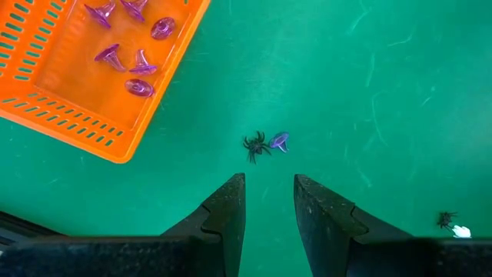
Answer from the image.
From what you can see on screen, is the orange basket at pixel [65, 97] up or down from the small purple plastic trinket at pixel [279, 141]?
up
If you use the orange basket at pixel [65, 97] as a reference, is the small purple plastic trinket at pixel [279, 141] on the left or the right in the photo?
right
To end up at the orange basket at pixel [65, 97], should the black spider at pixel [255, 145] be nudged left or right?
left
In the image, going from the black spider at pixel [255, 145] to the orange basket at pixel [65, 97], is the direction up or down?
up
